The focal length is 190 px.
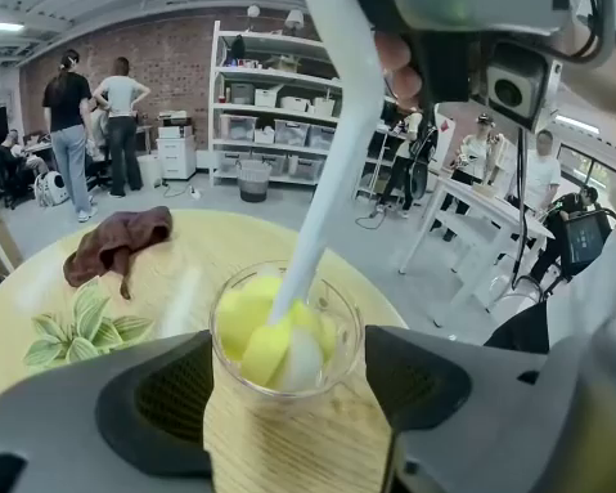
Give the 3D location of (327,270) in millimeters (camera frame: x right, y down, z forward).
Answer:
(28, 35, 279)

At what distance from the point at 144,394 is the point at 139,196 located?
2.615m

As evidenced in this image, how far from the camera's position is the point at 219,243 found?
27.9 centimetres

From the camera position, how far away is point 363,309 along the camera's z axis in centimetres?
23.4

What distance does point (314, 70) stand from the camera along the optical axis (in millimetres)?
1939

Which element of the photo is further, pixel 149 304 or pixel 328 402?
pixel 149 304

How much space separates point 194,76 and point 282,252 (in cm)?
315.2

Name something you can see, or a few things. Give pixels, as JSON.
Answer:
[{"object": "clear glass cup", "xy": [288, 344]}]

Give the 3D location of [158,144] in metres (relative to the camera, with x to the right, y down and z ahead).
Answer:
(-1.888, -1.315, 1.878)

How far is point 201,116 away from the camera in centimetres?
217.7

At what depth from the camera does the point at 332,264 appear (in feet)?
0.961

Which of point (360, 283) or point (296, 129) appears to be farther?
point (296, 129)

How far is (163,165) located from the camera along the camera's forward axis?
2.047 metres

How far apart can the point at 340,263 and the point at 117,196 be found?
2687mm

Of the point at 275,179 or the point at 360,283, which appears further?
the point at 275,179

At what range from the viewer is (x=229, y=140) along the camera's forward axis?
6.486 feet

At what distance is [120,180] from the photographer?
1.537 m

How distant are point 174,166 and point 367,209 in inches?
104.05
